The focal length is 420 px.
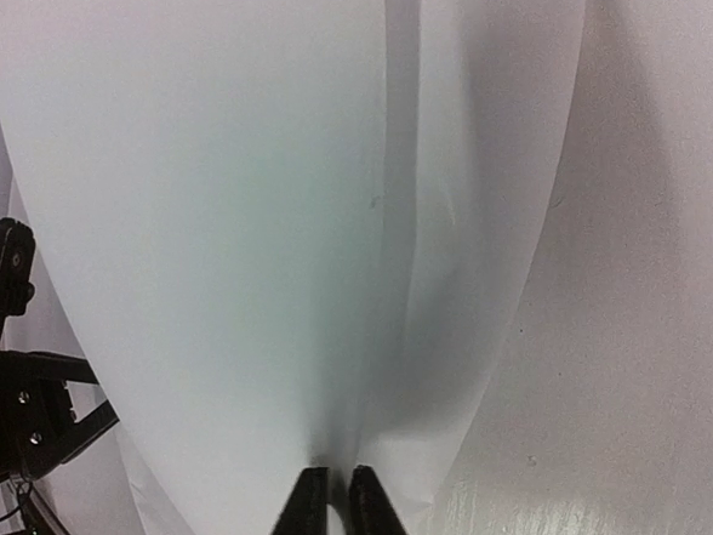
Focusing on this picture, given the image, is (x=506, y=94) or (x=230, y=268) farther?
(x=230, y=268)

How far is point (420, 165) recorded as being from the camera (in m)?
0.131

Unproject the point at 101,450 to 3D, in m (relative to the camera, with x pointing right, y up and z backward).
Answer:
(-0.194, -0.140, -0.257)

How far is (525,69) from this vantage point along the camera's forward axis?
115 millimetres

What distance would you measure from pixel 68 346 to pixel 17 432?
0.516 feet

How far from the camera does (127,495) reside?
0.236 metres

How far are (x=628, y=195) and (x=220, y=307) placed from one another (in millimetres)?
146

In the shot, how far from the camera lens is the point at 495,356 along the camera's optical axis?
0.389 ft

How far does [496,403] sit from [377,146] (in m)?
0.091

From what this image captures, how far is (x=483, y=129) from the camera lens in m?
0.122

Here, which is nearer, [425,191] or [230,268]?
[425,191]

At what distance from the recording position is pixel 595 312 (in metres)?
0.104

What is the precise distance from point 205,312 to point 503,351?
0.111 metres

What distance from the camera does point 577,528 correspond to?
0.327ft

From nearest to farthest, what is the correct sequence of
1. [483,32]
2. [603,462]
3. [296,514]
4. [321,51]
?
[296,514], [603,462], [483,32], [321,51]

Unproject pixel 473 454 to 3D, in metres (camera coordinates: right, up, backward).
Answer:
(0.037, -0.059, -0.120)

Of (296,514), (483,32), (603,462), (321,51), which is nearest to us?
(296,514)

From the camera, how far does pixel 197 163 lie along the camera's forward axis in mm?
158

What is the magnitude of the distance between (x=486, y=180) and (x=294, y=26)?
96 mm

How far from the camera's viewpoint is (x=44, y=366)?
0.166 meters

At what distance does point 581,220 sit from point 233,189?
12.2 cm

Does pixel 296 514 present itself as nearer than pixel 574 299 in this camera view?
Yes

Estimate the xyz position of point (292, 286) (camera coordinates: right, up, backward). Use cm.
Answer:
(-2.3, -0.7, -14.9)
